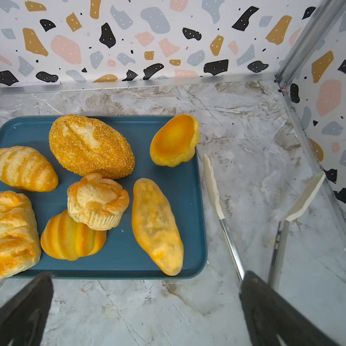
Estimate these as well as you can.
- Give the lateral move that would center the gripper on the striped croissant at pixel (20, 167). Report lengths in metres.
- Just about 0.194 m left.
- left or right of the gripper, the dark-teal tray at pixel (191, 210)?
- Right, I think.
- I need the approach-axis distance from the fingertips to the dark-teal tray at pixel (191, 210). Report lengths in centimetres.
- Something like 19.6 cm.
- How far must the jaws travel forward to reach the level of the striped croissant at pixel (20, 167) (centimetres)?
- About 21.5 cm, forward only.
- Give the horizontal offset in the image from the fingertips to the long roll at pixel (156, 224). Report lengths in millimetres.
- Probably 17 mm right.
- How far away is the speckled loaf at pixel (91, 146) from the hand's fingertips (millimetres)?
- 244 mm from the fingertips.
